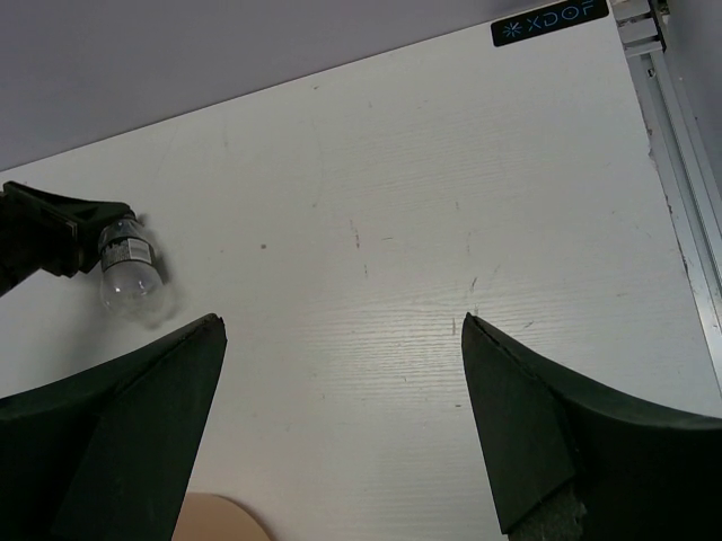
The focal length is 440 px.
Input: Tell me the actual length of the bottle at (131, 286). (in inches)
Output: roughly 5.0 in
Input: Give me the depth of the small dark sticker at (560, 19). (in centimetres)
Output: roughly 44.7 cm
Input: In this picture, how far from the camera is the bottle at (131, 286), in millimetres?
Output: roughly 485 mm
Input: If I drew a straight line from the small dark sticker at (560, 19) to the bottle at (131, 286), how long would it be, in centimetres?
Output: roughly 53.5 cm
